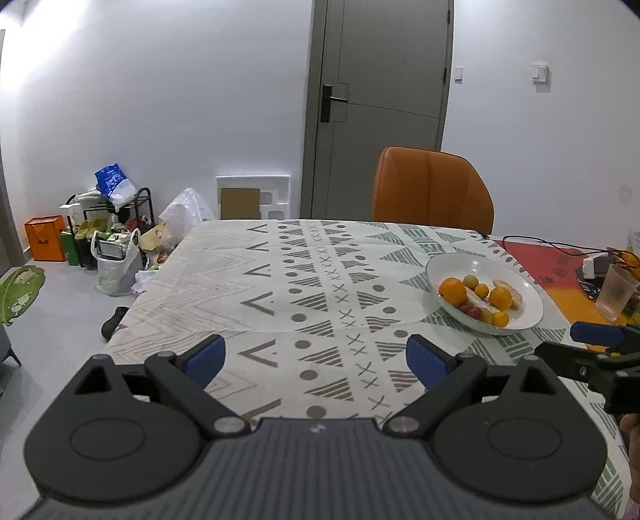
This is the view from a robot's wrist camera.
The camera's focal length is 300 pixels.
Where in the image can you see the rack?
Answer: (138, 201)
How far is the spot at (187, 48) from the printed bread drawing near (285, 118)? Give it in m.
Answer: I'd need a view that shows the printed bread drawing, and this one doesn't.
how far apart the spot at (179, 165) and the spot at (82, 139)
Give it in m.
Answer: approximately 0.821 m
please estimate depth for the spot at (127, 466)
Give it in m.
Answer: approximately 0.039 m
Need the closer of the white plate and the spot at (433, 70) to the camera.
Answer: the white plate
